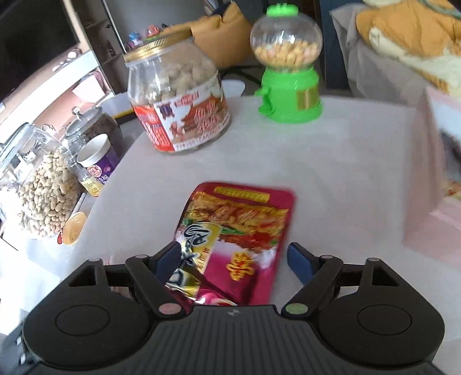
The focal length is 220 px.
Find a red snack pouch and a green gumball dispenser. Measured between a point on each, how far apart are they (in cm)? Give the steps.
Red snack pouch: pixel (231, 229), depth ≈ 16.9 cm
Green gumball dispenser: pixel (287, 41), depth ≈ 18.7 cm
Difference across the image ≈ 20.5 cm
Depth difference = 18.7 - 16.9 = 1.8 cm
Straight-line distance = √(difference across the image² + depth difference²) = √(20.5² + 1.8²) = 20.6 cm
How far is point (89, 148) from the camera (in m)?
0.371
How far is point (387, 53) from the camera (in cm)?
54.6
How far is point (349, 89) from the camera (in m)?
1.203
